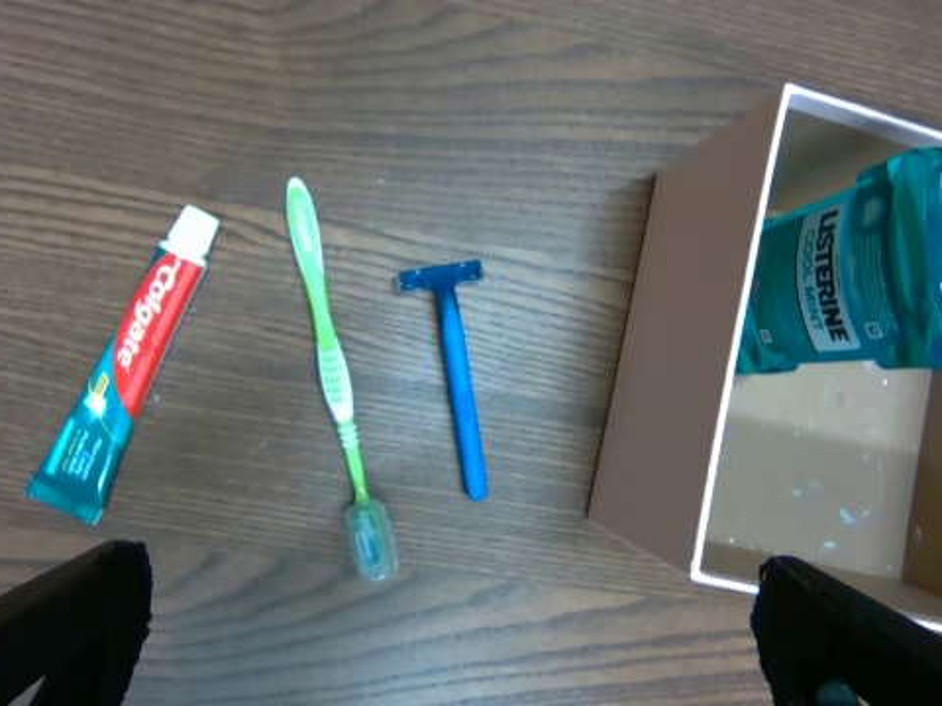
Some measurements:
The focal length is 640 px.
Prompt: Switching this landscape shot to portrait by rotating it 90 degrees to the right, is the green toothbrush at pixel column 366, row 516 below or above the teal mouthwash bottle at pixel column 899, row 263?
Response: Above.

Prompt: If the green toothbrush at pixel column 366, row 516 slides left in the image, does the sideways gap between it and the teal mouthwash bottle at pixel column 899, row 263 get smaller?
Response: No.

